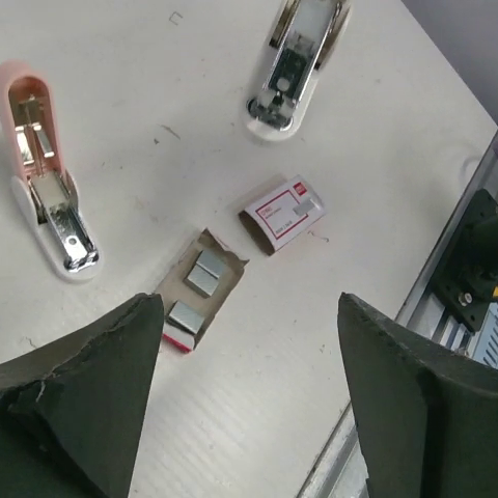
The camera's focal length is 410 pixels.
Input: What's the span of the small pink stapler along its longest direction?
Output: 11.1 cm
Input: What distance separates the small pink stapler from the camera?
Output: 21.6 cm
